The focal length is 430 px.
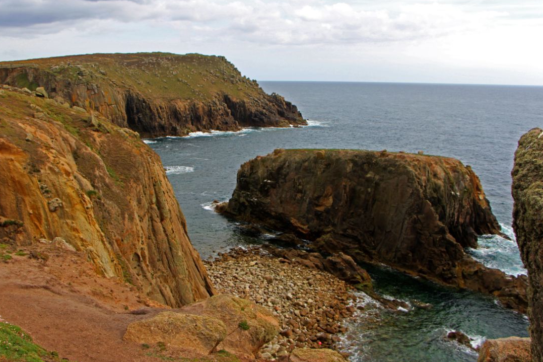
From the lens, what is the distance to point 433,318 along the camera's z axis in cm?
3730

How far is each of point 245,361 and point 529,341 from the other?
944 centimetres

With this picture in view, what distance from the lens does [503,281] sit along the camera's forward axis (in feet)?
135

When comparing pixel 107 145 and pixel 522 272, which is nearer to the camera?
pixel 107 145

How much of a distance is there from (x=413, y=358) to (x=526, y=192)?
25.7m

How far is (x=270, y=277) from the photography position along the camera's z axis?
137 feet

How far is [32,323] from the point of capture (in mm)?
14822

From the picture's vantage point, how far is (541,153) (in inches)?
382

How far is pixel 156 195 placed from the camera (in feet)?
106

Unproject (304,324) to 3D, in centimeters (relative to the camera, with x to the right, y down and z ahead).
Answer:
(265, 1152, 3450)

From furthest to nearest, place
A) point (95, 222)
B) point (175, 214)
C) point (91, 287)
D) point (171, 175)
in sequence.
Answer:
point (171, 175) > point (175, 214) > point (95, 222) > point (91, 287)

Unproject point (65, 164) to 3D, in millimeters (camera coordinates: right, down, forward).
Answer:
(-12123, -974, 24708)

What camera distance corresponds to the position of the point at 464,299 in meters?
40.9

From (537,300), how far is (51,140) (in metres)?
26.2

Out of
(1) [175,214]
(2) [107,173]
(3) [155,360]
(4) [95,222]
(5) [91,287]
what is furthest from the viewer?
(1) [175,214]

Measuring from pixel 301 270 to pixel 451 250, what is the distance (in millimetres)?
16259

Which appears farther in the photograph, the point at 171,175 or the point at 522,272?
the point at 171,175

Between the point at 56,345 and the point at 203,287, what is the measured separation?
18.7 metres

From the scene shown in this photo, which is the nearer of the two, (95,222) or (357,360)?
(95,222)

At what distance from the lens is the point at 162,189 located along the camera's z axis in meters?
33.4

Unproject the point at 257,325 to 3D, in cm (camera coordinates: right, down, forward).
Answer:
(-60, 613, 1821)

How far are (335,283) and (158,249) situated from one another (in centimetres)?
1944

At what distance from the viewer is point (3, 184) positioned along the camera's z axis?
2145 centimetres
